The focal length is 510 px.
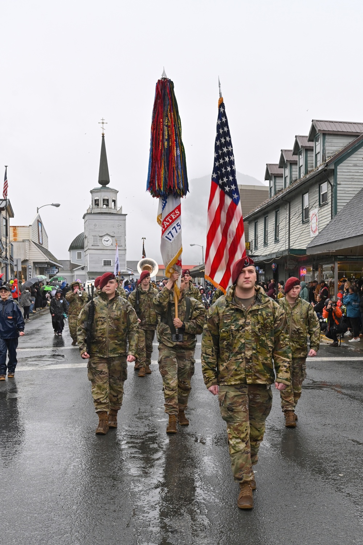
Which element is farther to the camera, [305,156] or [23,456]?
[305,156]

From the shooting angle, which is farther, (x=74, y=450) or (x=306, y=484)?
(x=74, y=450)

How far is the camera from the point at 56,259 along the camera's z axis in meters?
70.9

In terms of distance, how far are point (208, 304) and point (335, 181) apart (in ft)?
31.0

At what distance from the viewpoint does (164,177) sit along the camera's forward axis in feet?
24.1

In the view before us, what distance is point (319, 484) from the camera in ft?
15.0

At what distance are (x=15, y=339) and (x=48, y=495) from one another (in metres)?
6.08

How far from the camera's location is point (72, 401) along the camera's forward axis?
25.7 ft

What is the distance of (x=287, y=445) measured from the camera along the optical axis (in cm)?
568

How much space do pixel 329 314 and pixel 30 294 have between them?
19653 millimetres

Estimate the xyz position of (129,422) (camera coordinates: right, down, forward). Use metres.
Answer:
(-0.68, 1.97, 6.69)

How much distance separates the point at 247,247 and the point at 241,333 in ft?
92.8

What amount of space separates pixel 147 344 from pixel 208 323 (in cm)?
620

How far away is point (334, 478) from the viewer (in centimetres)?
472

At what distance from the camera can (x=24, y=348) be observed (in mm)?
14430

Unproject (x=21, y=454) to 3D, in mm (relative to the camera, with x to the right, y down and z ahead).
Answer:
(-1724, 1963, 5480)

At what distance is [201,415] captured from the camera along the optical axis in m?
6.98

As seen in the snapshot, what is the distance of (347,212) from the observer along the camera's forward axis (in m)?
19.4

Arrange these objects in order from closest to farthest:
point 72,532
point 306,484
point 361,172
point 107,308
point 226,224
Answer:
point 72,532 → point 306,484 → point 107,308 → point 226,224 → point 361,172

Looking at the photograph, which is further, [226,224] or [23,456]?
[226,224]

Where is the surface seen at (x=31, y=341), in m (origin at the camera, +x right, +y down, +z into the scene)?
(-4.83, 2.22, 16.36)

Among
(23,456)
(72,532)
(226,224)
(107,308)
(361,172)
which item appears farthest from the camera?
(361,172)

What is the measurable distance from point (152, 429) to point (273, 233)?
24.7m
